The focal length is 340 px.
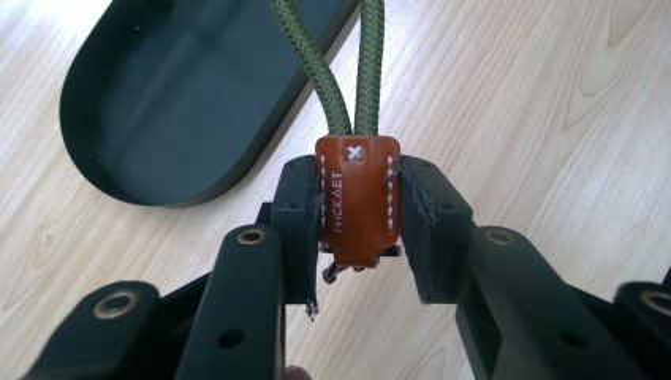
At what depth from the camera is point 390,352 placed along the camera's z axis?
0.239 m

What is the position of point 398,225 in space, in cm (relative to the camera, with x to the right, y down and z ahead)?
(1.8, 1.0, 9.9)

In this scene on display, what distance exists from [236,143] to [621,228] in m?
0.283

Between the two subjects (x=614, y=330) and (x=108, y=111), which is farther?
(x=108, y=111)

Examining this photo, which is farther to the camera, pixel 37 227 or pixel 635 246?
pixel 37 227

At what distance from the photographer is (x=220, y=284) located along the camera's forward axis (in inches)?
2.40

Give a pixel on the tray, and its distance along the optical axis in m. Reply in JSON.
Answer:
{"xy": [182, 102], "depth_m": 0.277}

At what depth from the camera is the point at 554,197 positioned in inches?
9.48

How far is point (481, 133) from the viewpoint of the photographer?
251 millimetres

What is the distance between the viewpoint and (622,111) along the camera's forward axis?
243mm

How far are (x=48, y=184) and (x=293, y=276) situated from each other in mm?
300

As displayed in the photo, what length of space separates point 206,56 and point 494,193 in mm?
248

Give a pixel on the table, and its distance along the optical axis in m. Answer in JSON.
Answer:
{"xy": [537, 119], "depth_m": 0.248}

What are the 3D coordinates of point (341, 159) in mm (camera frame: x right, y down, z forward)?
(1, -9, 94)

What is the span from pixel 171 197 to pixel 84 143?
8.0 cm

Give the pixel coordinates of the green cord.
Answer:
[369,72]

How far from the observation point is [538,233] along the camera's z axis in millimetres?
239

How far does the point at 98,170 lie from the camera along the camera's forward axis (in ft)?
0.875

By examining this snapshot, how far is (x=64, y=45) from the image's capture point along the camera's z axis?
29.3 cm

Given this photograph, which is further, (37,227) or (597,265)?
(37,227)
